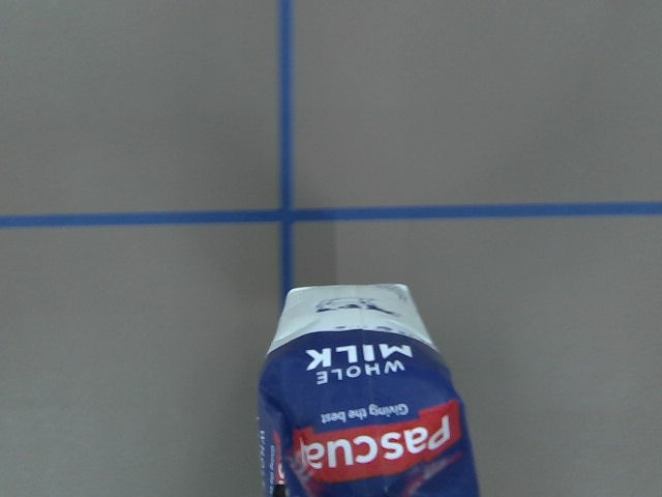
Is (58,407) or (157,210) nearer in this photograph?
(157,210)

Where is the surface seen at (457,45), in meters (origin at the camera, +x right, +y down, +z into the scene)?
(0.094, -0.153, 0.357)

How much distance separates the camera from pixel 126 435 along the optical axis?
417mm

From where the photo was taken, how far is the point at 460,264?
0.379 m

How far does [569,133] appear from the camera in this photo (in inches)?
14.19

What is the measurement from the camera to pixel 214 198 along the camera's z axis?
1.261ft

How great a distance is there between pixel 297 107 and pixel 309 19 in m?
0.065

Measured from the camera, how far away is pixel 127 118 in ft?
1.248

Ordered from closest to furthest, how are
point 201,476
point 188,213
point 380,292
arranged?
point 380,292, point 188,213, point 201,476

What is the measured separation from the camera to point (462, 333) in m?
0.386

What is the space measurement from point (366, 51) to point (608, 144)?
0.194m

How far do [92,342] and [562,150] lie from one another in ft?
1.340

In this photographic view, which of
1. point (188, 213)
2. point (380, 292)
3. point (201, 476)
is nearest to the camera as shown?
point (380, 292)

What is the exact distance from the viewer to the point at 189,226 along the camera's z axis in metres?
0.389

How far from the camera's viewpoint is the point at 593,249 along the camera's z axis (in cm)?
37.1

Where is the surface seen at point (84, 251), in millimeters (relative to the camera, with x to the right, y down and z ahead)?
(-204, 0, 397)

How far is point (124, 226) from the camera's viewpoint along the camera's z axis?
1.287 feet

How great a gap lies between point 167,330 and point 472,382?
0.255 metres

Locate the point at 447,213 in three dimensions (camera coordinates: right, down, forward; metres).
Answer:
(0.090, -0.029, 0.374)

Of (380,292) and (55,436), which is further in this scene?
(55,436)

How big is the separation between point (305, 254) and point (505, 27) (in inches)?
8.89

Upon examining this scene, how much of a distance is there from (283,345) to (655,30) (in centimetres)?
35.2

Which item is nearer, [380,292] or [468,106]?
[380,292]
